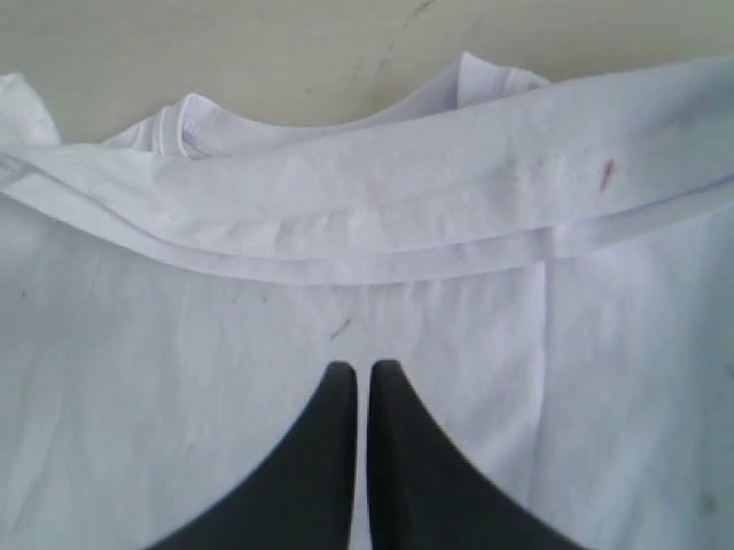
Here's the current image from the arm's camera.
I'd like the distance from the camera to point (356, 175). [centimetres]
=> 24.2 centimetres
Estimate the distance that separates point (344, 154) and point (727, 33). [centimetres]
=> 14.2 centimetres
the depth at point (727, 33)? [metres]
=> 0.175 metres
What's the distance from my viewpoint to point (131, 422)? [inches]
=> 11.3 inches
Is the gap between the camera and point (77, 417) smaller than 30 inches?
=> yes
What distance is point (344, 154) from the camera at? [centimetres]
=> 24.7 centimetres
